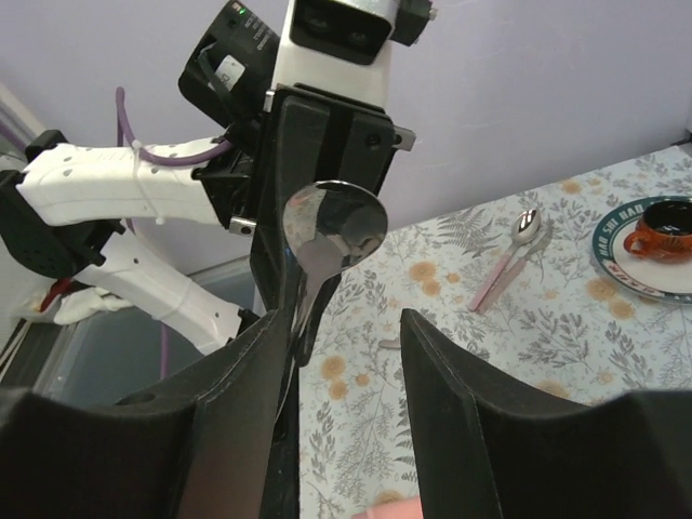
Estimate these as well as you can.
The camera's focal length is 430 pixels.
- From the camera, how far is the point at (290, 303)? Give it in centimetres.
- Close to 19.7 centimetres.
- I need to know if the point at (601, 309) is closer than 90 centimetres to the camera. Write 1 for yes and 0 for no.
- 1
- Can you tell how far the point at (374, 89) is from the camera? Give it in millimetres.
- 213 millimetres or so.
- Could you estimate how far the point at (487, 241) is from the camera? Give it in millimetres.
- Roughly 720 millimetres.
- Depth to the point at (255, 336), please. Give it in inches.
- About 4.4 inches from the camera.
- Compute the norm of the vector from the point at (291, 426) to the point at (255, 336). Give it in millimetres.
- Around 547 millimetres, point to point.
